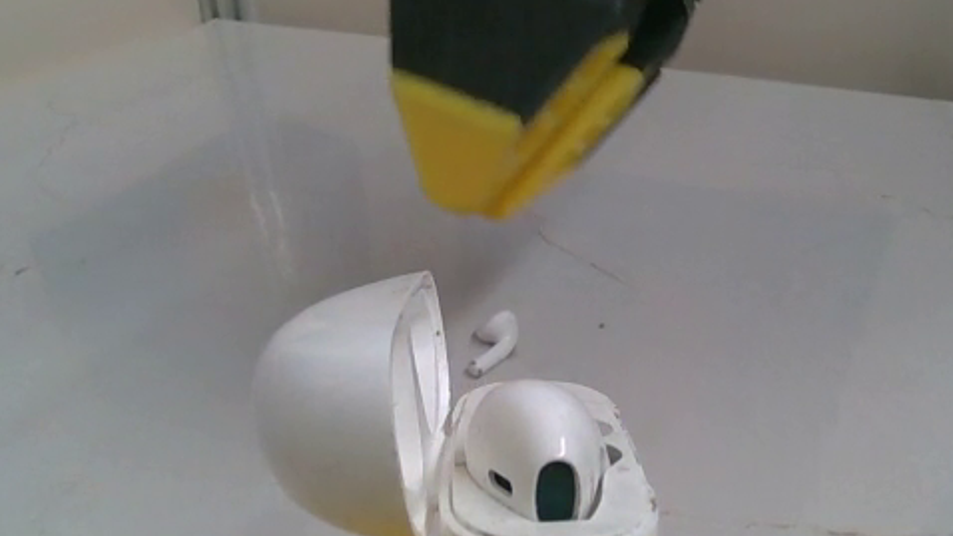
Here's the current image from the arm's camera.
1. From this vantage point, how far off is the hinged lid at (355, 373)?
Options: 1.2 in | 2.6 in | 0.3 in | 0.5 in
2.6 in
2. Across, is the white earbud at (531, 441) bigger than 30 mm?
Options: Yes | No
No
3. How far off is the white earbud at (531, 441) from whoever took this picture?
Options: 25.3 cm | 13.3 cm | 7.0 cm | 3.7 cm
7.0 cm
